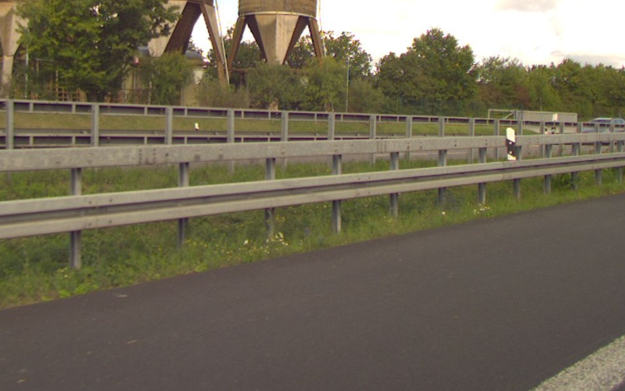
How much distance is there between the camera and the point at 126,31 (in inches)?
1059

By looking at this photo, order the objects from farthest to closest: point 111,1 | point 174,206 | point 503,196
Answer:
point 111,1 > point 503,196 > point 174,206

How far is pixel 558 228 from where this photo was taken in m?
9.58

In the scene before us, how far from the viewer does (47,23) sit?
2551 cm

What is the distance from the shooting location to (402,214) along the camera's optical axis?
1053 cm

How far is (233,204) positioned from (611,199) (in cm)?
848

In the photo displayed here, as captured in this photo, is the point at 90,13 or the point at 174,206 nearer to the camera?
the point at 174,206

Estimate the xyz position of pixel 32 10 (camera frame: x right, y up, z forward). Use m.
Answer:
(-12.42, 7.80, 27.79)

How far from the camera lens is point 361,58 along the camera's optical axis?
75384 millimetres

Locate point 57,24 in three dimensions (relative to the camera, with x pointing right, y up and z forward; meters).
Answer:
(-10.13, 6.48, 25.07)

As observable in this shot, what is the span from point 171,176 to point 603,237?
19.6 feet

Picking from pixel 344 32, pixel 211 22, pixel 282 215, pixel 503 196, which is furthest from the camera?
pixel 344 32

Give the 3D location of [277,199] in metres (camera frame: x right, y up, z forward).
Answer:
(-0.42, -0.04, 7.82)

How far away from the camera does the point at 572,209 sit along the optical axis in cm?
1159

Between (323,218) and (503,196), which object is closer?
(323,218)

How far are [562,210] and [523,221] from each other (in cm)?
164

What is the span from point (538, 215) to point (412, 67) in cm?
7208

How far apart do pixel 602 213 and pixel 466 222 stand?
2.68 meters

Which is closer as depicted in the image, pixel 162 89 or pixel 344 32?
pixel 162 89

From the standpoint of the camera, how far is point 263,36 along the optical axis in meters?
49.0

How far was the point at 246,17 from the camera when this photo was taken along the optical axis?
5056 centimetres

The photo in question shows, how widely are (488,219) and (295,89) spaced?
26.6 metres

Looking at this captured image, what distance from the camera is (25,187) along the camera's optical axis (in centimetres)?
849
